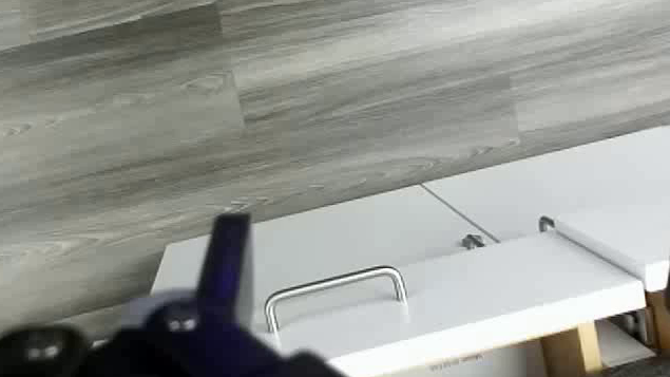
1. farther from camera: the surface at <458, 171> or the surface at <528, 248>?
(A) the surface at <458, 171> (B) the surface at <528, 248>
A
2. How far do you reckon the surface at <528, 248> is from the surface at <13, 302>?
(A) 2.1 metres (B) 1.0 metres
B
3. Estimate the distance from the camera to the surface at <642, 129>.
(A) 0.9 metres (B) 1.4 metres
B
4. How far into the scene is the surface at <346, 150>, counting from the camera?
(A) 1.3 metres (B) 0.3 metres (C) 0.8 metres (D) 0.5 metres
A
